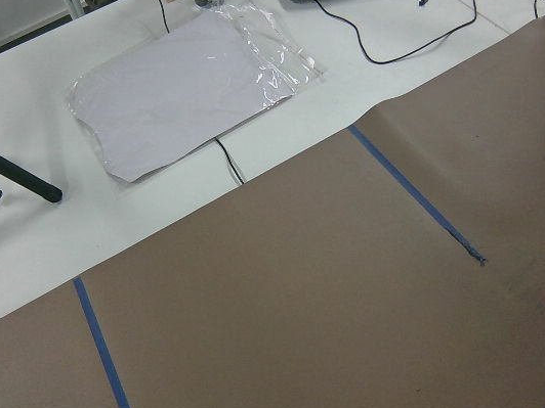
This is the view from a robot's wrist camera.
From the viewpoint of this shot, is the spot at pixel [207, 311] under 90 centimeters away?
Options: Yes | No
Yes
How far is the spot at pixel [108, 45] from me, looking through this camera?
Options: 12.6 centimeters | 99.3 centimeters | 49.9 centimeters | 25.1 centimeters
99.3 centimeters
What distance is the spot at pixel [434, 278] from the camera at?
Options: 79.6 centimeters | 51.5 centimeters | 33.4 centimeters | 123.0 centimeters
51.5 centimeters
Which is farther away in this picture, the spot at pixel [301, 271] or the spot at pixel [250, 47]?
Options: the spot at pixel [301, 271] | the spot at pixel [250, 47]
the spot at pixel [250, 47]
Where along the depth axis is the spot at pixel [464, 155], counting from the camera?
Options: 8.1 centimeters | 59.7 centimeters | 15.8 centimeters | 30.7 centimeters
59.7 centimeters
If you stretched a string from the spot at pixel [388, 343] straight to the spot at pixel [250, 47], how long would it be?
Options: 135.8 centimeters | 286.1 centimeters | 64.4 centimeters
64.4 centimeters
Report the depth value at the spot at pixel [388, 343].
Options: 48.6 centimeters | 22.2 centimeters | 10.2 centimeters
48.6 centimeters
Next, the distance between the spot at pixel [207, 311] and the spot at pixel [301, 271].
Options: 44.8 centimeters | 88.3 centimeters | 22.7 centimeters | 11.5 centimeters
11.5 centimeters
